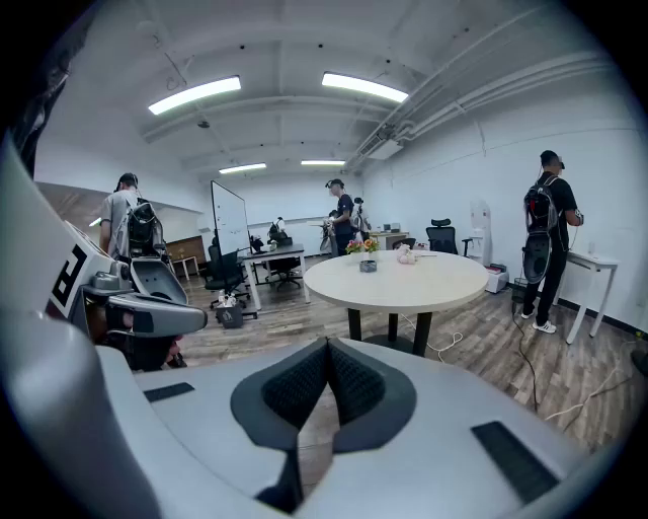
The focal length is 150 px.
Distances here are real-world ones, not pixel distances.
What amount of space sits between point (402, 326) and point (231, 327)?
1933mm

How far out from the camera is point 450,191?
2.347 metres

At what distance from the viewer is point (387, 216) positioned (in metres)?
4.457

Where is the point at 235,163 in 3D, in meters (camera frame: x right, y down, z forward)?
(-2.797, -3.033, 3.818)

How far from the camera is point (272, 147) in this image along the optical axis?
357.0cm

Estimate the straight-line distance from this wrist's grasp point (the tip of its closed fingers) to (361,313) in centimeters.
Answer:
180.3

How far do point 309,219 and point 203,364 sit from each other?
4.840 meters

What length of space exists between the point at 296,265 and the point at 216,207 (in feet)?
5.681

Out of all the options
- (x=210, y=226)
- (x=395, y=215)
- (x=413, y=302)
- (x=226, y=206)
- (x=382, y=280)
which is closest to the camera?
(x=413, y=302)

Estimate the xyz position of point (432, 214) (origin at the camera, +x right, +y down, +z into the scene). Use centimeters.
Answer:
(232.1, -105.1, 287.6)

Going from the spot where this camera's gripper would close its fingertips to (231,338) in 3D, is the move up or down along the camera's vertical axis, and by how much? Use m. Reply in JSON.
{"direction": "down", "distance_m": 0.784}

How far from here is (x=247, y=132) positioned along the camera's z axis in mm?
2725

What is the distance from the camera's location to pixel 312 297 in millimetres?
2377

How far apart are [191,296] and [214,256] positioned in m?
1.471

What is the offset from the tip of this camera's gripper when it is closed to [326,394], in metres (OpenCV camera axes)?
(0.007, 0.812, 0.712)

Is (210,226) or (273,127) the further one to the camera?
(210,226)

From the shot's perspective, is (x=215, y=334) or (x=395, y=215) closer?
(x=215, y=334)

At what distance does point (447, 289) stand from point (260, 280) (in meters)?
3.493

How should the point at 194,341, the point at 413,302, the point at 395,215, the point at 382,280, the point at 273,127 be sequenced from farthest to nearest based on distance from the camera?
the point at 395,215, the point at 273,127, the point at 194,341, the point at 382,280, the point at 413,302

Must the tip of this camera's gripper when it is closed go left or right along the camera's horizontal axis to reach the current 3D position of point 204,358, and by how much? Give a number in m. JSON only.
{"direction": "left", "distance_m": 1.161}

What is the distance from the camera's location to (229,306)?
5.109ft

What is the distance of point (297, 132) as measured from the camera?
122.43 inches

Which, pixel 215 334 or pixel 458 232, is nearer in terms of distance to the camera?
pixel 215 334

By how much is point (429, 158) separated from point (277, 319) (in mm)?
4192

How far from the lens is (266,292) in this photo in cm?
274.3

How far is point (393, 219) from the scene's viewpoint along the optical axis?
4220mm

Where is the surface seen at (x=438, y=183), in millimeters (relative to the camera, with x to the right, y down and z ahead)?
(2326, -1626, 2550)
